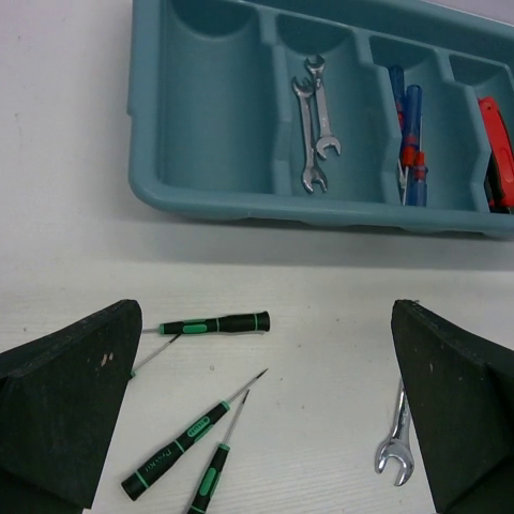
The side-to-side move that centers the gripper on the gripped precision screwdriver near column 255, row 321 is 0.7 inches left.
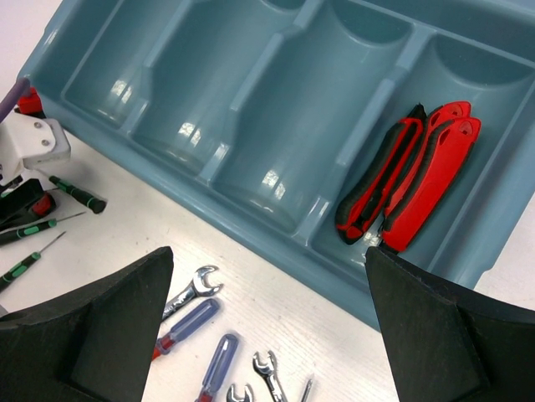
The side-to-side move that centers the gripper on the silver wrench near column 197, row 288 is 3.3 inches left.
